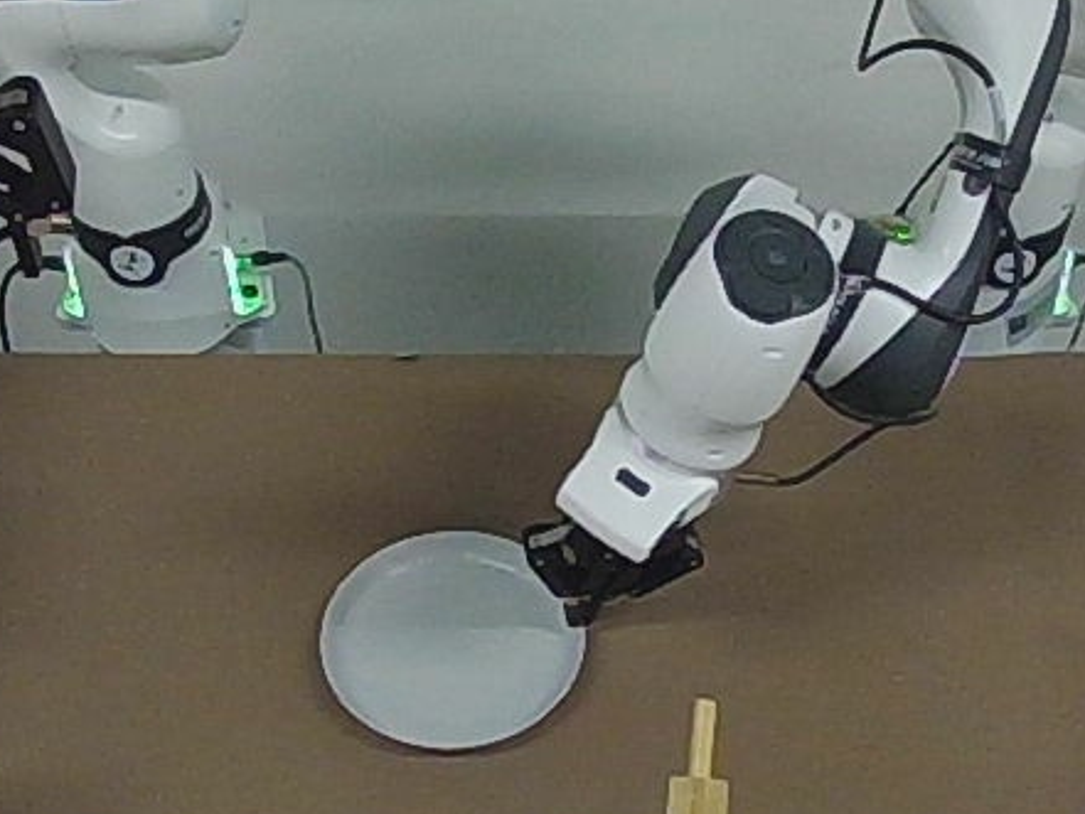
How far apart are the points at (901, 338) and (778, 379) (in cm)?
9.8
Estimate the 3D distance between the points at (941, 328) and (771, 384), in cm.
12.4
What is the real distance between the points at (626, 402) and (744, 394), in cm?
8.2
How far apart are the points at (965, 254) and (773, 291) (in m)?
0.15
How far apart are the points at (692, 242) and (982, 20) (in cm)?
19.7
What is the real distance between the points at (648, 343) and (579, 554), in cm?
18.9
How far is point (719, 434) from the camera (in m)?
0.86
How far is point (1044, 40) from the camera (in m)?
0.84
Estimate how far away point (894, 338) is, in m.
0.88
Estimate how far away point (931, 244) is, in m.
0.89
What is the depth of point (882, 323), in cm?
87.7
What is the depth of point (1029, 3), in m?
0.83
